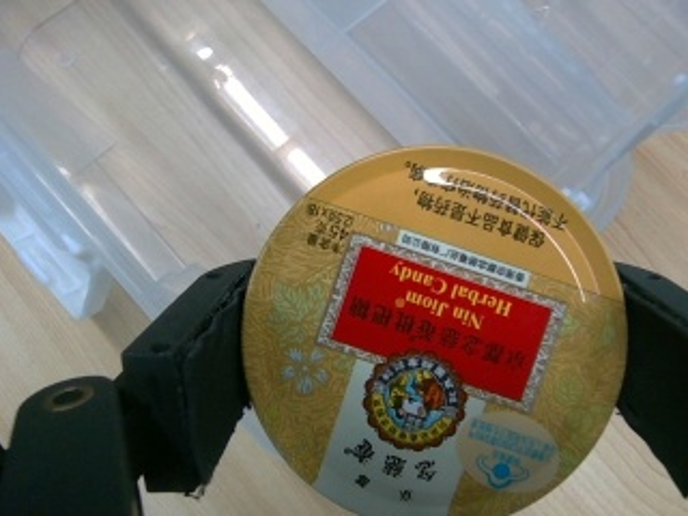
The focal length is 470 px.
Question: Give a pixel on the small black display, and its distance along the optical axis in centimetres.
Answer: small black display not found

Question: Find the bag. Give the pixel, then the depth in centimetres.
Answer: not visible

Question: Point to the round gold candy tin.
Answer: [433, 327]

